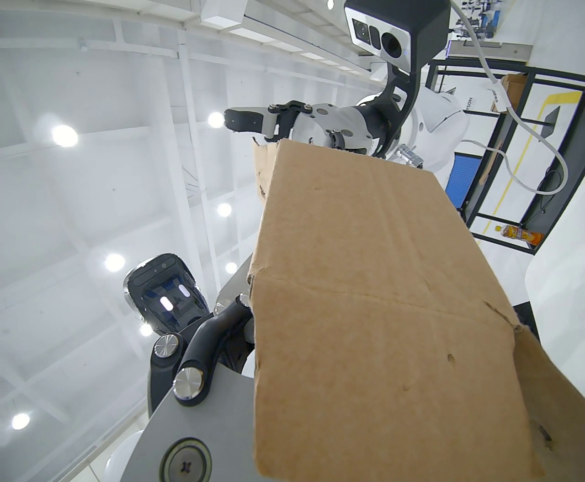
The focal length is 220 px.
Operator: Given pixel (378, 120) and the carton seen at (380, 297), return the one closer to the camera. Answer in a sentence.
Robot: Of pixel (378, 120) and the carton seen at (380, 297), nearest the camera position is the carton seen at (380, 297).
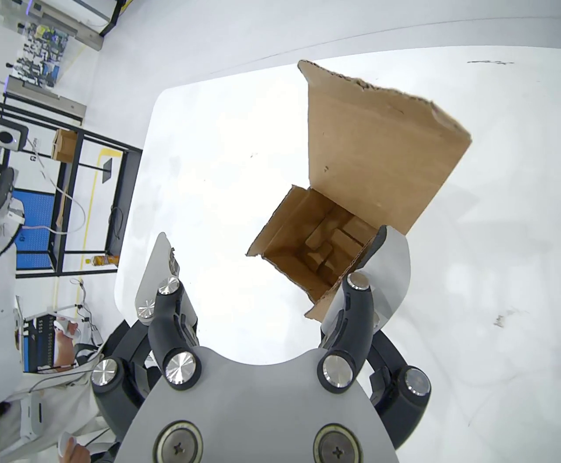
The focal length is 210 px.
Operator: Given pixel (249, 51) and pixel (361, 326), return the one closer to the camera. Answer in a sentence.
Robot: Of pixel (249, 51) and pixel (361, 326), nearest the camera position is pixel (361, 326).
